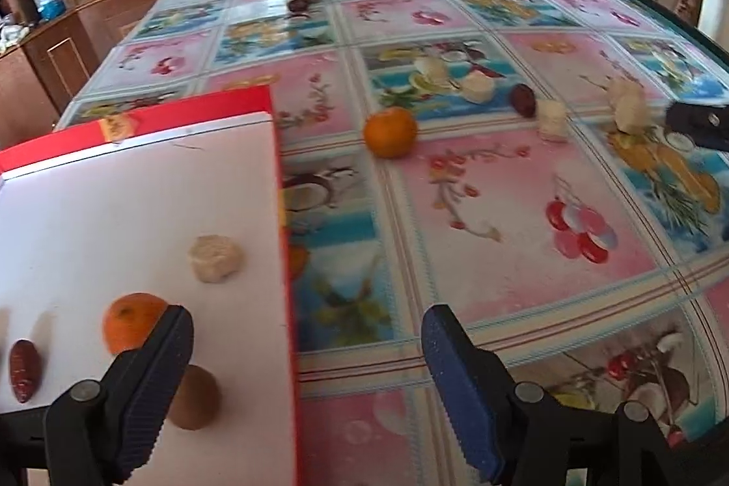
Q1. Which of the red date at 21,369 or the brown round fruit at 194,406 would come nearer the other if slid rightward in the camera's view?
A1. The red date

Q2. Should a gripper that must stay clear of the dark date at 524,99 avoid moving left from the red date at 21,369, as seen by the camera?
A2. No

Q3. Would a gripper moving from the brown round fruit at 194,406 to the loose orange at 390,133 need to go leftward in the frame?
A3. No

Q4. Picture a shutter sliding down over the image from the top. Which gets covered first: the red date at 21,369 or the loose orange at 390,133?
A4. The loose orange

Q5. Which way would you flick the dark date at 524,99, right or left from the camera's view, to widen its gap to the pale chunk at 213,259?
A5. Right

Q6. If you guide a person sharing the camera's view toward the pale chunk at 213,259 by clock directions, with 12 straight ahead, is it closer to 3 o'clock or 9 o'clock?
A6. 9 o'clock

